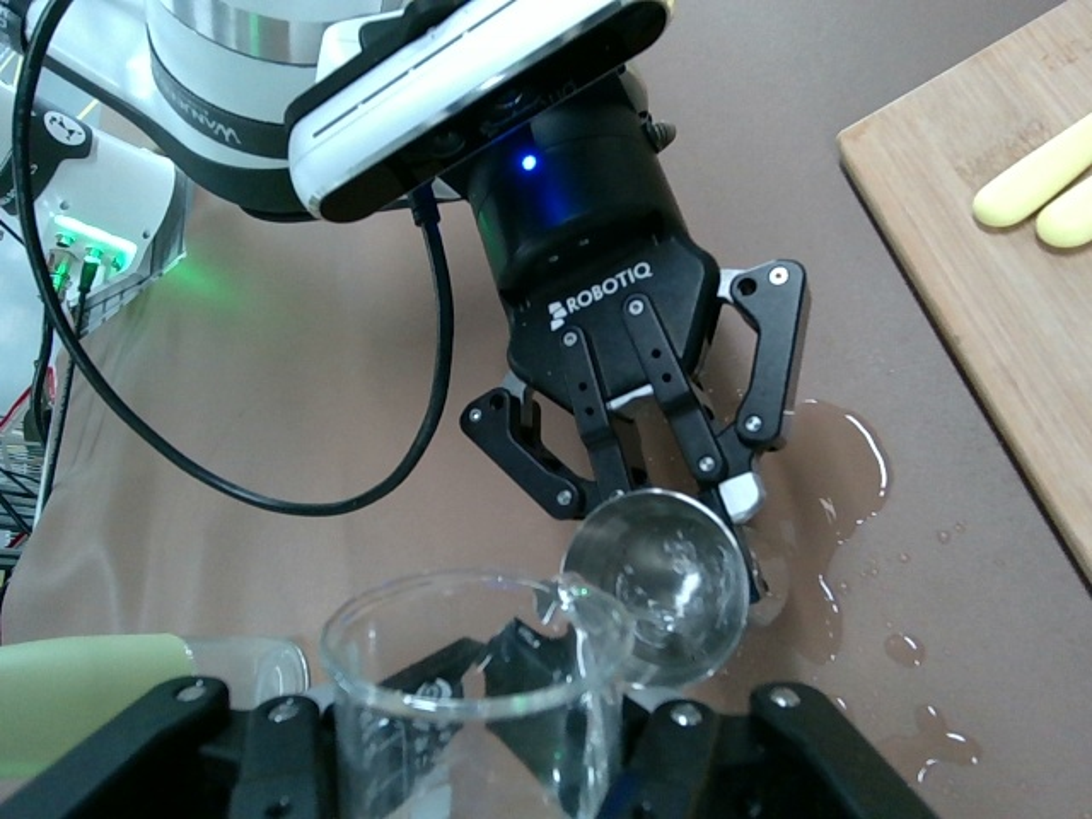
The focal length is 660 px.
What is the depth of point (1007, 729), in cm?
25.2
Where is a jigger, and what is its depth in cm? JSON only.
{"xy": [650, 546], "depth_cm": 18.3}
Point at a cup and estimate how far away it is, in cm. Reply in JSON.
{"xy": [475, 678], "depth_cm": 13.3}
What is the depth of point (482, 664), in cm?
13.7
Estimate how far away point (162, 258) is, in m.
0.740
